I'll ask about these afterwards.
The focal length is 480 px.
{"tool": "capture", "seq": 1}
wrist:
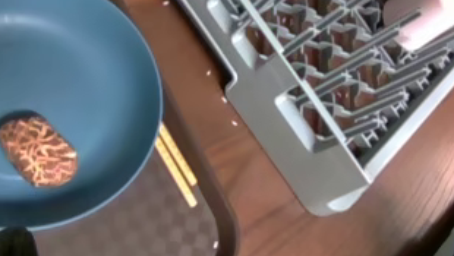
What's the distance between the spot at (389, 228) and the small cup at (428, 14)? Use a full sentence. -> A straight line from the spot at (389, 228) to the small cup at (428, 14) would be 25.3 centimetres long.
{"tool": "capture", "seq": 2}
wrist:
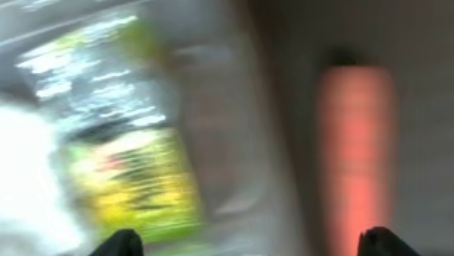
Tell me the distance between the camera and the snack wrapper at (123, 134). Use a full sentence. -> As far as I can tell, the snack wrapper at (123, 134) is 24.6 centimetres from the camera.
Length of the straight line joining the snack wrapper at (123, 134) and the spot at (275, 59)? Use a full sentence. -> Taking depth into account, the snack wrapper at (123, 134) and the spot at (275, 59) are 9.6 centimetres apart.
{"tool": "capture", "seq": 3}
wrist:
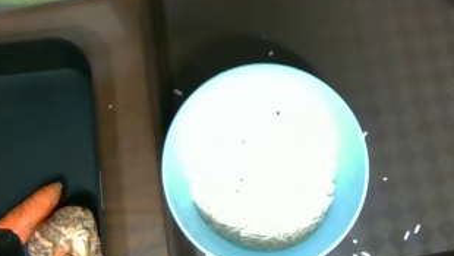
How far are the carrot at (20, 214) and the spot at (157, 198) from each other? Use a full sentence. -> The actual distance between the carrot at (20, 214) and the spot at (157, 198) is close to 8.1 centimetres.
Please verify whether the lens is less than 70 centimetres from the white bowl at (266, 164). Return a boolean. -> true
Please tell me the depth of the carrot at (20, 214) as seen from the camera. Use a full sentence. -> Looking through the camera, the carrot at (20, 214) is about 29.4 centimetres away.
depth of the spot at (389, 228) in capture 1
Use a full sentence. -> The image puts the spot at (389, 228) in capture 1 at a depth of 54.2 centimetres.
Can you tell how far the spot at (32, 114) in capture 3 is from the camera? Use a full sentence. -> The distance between the lens and the spot at (32, 114) in capture 3 is 32.0 centimetres.
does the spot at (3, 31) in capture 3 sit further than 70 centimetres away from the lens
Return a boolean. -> false
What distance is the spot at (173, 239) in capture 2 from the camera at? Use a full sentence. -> Relative to the camera, the spot at (173, 239) in capture 2 sits at a depth of 28.2 centimetres.
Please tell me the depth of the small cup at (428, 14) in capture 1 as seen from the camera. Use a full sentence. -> Seen from the camera, the small cup at (428, 14) in capture 1 lies at a depth of 53.5 centimetres.
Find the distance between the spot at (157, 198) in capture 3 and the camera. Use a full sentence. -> Measured from the camera, the spot at (157, 198) in capture 3 is 31.8 centimetres away.
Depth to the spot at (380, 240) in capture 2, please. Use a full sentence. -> Relative to the camera, the spot at (380, 240) in capture 2 sits at a depth of 8.6 centimetres.
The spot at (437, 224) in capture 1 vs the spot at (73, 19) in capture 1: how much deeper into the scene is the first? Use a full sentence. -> Along the optical axis, the spot at (437, 224) in capture 1 lies beyond the spot at (73, 19) in capture 1 by 16.7 centimetres.
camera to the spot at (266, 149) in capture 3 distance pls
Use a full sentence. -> The z-distance from the camera to the spot at (266, 149) in capture 3 is 31.3 centimetres.
